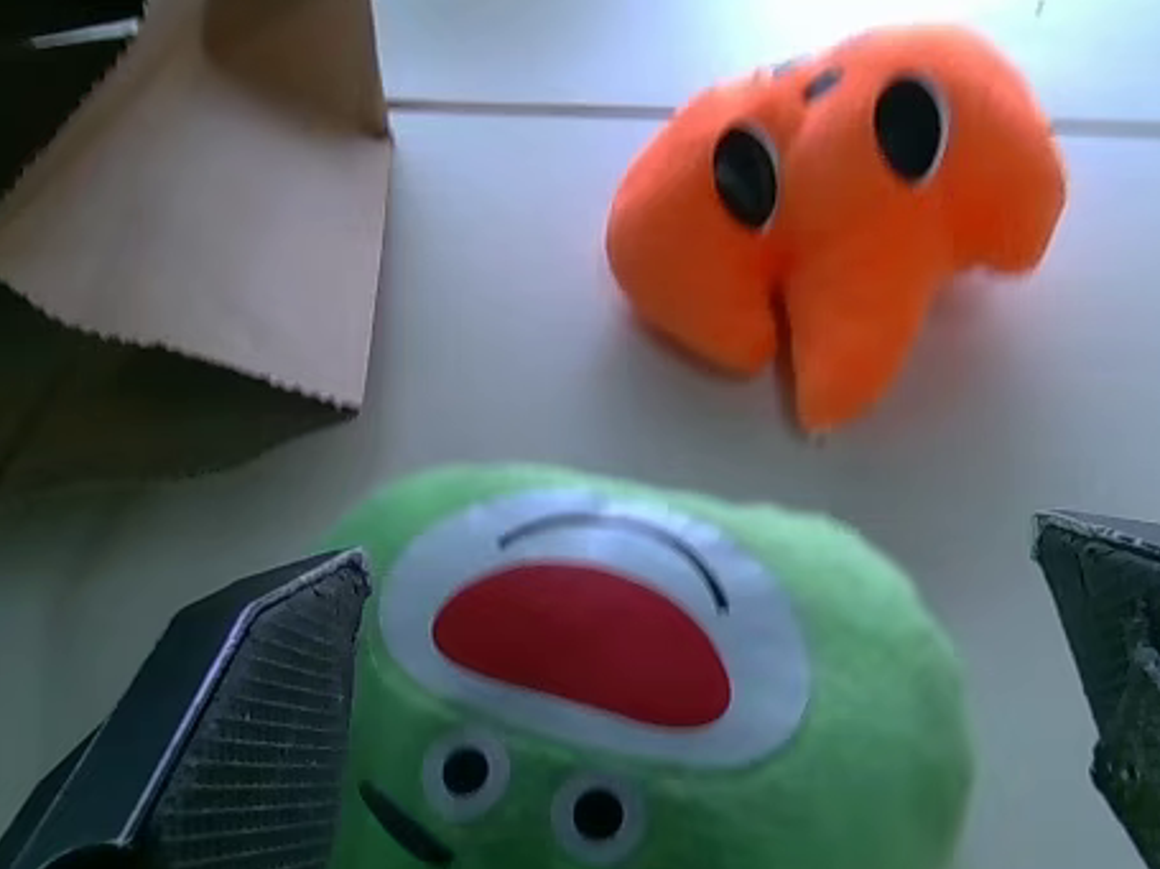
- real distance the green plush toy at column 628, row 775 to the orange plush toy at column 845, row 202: 12 centimeters.
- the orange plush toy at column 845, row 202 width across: 9 centimeters.
